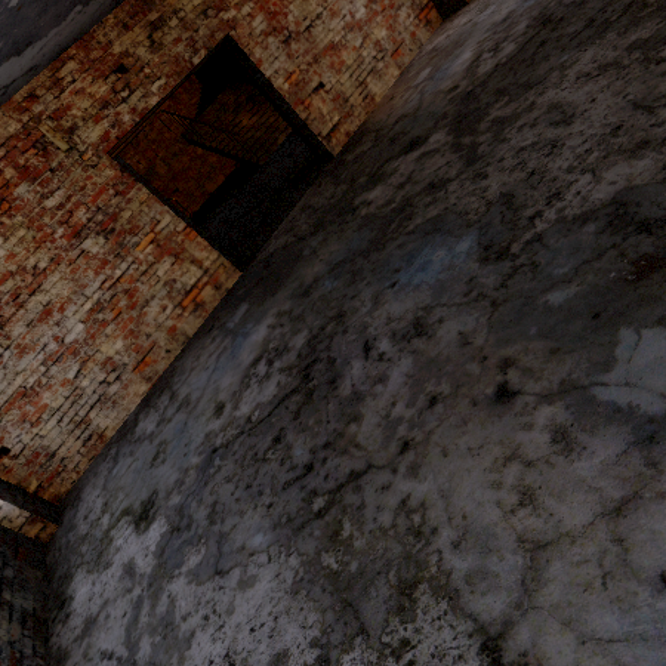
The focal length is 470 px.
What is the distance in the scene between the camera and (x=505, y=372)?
7.52ft

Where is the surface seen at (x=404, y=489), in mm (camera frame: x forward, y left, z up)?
(2284, -345, -740)

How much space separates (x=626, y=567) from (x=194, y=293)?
18.9ft

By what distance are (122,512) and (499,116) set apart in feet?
16.1

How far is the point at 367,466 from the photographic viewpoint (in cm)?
255

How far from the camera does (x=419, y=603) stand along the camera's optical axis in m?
1.89

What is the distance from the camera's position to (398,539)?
213cm

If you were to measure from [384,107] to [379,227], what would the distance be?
3754mm

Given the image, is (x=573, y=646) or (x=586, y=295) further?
(x=586, y=295)

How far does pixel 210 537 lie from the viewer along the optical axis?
3.16m

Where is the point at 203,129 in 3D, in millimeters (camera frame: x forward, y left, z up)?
(12379, 3403, 5390)

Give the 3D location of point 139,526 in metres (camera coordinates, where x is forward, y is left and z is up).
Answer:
(3.96, 1.56, -1.56)

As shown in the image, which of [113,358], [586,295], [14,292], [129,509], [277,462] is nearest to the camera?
[586,295]

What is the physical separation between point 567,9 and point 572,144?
8.68ft

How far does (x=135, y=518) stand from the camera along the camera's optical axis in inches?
162

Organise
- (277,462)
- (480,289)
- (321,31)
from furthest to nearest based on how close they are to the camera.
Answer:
(321,31) → (277,462) → (480,289)

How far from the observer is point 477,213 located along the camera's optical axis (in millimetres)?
3374

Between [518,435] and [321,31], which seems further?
[321,31]

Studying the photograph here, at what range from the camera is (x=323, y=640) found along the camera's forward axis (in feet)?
6.86

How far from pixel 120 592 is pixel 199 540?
84 centimetres

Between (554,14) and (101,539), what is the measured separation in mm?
6789

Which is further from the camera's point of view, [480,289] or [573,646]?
[480,289]

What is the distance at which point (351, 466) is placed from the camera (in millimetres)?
2641
